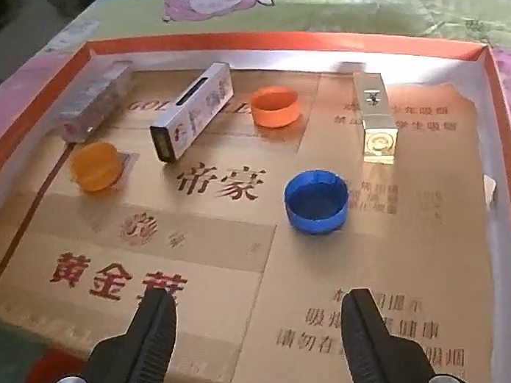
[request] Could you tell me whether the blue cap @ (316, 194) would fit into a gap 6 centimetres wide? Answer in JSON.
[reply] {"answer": true}
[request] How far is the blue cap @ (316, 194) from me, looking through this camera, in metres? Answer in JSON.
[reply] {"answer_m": 0.215}
